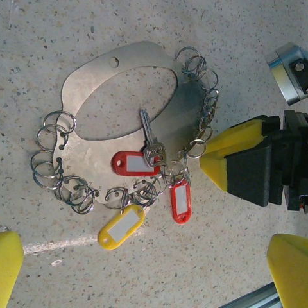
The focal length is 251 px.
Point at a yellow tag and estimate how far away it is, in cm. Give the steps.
Location: (122, 226)
Edge pixels: (101, 246), (141, 207)
Size in pixels = sqrt((141 - 101)**2 + (246 - 207)**2) = 56 px
Actual size ~ 5.0 cm
Depth = focal length * actual size / size in pixels = 251 * 5.0 / 56 = 22.4 cm
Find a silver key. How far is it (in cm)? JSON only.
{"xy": [154, 150], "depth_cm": 23.4}
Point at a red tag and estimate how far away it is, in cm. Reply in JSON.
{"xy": [133, 163], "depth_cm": 22.1}
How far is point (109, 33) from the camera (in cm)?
20.6
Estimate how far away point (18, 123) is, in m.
0.177
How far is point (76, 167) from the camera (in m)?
0.201
